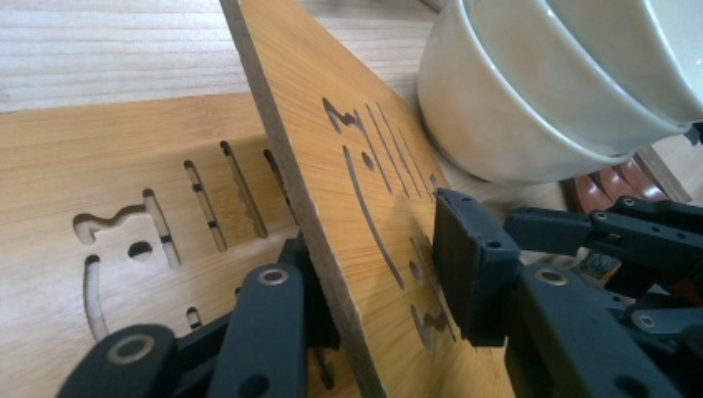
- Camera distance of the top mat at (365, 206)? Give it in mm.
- 89 millimetres
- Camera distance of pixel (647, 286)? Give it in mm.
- 183 millimetres
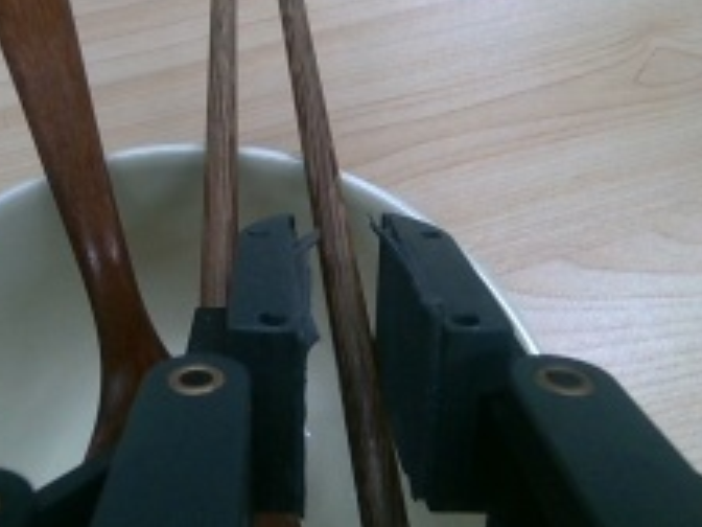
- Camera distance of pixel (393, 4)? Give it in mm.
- 238 millimetres
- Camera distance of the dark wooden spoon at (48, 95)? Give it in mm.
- 111 millimetres
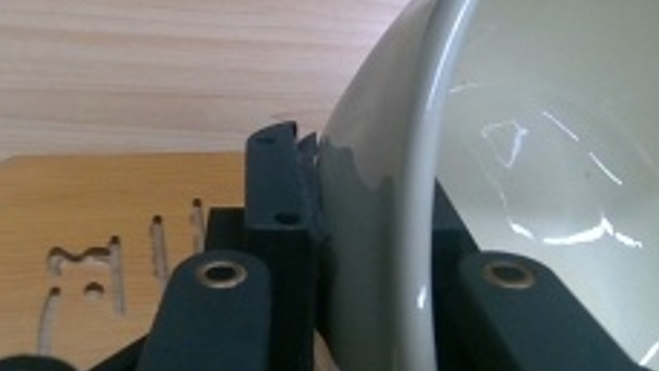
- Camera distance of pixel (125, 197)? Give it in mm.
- 217 millimetres
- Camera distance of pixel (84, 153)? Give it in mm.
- 221 millimetres
